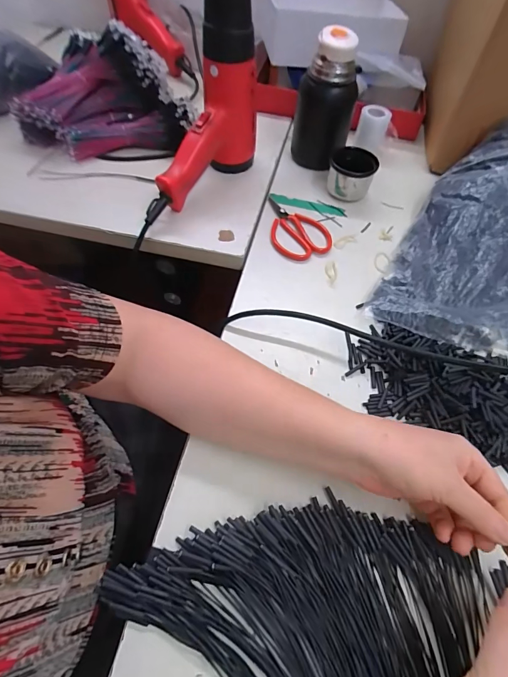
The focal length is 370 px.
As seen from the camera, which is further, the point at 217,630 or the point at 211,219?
the point at 211,219

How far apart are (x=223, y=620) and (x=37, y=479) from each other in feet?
0.55

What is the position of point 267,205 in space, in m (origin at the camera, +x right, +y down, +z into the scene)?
(0.020, -0.195, 0.538)

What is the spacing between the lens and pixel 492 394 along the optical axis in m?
0.36

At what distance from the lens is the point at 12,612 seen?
0.807 feet

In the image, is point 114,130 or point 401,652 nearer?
point 401,652

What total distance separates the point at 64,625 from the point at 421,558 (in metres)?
0.28

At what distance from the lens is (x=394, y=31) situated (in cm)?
58.2

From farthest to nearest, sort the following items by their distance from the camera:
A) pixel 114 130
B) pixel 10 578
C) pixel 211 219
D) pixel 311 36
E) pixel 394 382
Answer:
pixel 311 36 → pixel 114 130 → pixel 211 219 → pixel 394 382 → pixel 10 578

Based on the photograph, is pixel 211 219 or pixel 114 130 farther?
pixel 114 130

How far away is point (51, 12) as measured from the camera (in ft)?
2.71

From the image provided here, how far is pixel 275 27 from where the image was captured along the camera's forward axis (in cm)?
74.5

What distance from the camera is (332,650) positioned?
0.27 meters

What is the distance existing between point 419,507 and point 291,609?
0.13 meters

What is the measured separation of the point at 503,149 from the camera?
48.1cm

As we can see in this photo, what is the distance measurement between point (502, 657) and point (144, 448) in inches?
16.47

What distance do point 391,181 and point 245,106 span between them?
0.25 meters

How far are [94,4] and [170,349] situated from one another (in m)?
0.85

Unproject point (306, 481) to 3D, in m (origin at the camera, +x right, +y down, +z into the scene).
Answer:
(0.047, 0.126, 0.333)

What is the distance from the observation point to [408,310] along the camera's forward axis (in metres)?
0.41

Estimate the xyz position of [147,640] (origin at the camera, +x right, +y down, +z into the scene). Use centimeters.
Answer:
(-7.4, 21.1, 27.3)

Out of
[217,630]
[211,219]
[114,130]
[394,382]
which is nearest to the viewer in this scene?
[217,630]

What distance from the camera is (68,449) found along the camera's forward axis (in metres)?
0.30
